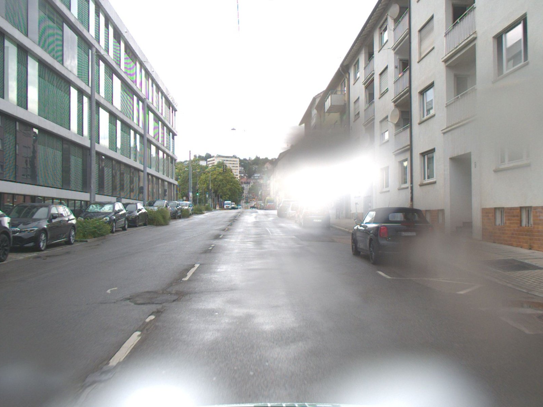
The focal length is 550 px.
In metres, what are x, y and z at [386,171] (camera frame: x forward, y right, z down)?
(33.08, 6.96, -1.83)

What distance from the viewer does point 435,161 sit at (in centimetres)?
2392

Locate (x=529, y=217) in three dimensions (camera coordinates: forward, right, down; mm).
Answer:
(15997, 7507, 400)

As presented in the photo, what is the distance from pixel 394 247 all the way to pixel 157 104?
57.8 m

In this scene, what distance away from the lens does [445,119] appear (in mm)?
22272

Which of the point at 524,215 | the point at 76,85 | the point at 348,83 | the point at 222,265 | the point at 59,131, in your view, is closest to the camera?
the point at 222,265

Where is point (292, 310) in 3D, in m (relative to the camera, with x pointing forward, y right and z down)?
(7.68, 0.29, 1.43)

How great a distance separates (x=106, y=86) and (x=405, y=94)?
26009 mm

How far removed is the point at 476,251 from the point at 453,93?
8.97 m

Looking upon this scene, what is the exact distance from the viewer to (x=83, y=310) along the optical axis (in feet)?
25.4

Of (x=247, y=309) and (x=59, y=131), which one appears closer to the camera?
(x=247, y=309)

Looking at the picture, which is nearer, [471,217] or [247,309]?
[247,309]

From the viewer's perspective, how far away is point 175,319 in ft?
23.2

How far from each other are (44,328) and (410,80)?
23.6m

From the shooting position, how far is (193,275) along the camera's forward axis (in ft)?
36.7

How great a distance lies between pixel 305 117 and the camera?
7363 centimetres

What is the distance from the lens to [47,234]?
17.5 m

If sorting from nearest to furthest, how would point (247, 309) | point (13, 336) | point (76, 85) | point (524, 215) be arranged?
point (13, 336) → point (247, 309) → point (524, 215) → point (76, 85)

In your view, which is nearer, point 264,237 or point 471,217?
point 471,217

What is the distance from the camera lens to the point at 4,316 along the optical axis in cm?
736

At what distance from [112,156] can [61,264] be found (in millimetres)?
32293

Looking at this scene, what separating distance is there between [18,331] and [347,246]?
46.4 feet

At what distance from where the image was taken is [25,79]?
1112 inches
